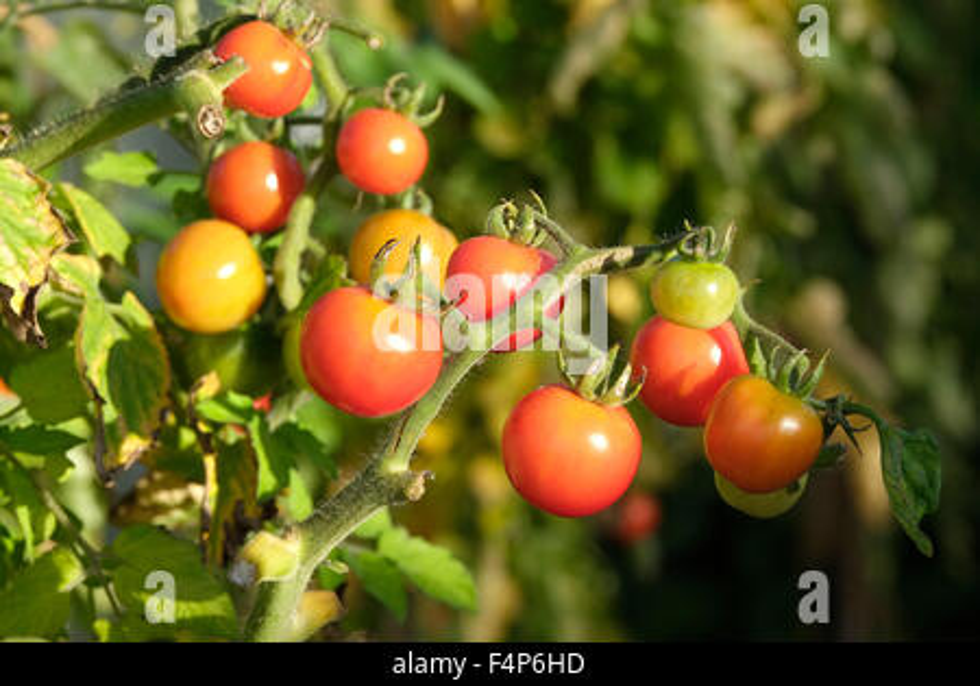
Looking at this photo, what's the depth of the cluster of tomatoes at (412, 356) in inches?

15.7

Need depth of the green tomato at (234, 360) from the camera. Give it in inches.

18.5

From the camera's point of view, is the green stem at (403, 445) or the yellow tomato at (210, 277) farther away?

yellow tomato

What's the distance to the orange tomato at (761, 436) from the camera position in inches?

16.0

Depth reading at the red tomato at (369, 351) in inches?

15.8

